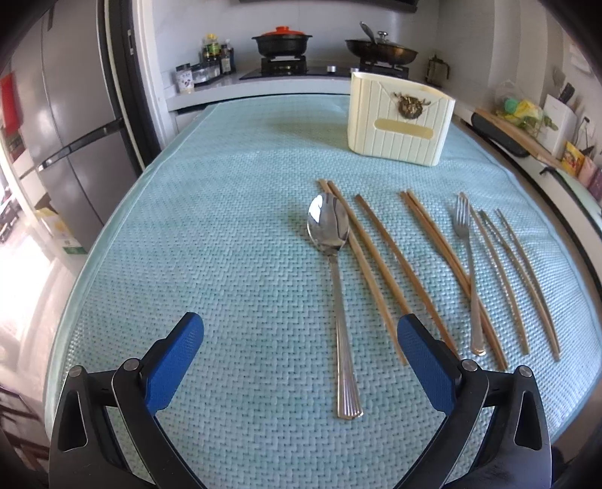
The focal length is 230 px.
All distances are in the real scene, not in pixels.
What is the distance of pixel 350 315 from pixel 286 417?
8.9 cm

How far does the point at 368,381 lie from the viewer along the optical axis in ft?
0.439

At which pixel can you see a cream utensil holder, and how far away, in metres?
(399, 120), 0.276 metres

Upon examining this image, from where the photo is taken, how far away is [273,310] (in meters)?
0.174

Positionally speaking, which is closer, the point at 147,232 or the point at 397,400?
the point at 397,400

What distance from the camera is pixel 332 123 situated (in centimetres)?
43.1

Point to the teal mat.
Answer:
(226, 226)

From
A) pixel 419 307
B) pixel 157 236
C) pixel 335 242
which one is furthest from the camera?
pixel 157 236

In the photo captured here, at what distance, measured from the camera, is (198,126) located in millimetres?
465

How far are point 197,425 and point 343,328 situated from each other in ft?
0.415

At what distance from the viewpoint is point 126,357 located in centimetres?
13.8

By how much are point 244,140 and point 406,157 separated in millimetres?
280

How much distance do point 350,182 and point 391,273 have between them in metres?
0.144

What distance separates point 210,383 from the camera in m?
0.133

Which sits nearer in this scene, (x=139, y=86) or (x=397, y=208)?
(x=397, y=208)

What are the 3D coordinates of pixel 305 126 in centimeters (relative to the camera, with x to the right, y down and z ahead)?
(1.2, -24.5, 41.8)

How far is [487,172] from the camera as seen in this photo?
1.082 feet

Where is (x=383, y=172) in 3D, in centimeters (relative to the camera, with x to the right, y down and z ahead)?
(12.0, -10.9, 30.4)

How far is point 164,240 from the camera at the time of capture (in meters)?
0.226

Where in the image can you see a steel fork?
[462, 225]

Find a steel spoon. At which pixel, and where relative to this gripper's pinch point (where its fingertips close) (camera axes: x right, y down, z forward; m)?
[335,263], offset (0.032, -0.022, 0.069)
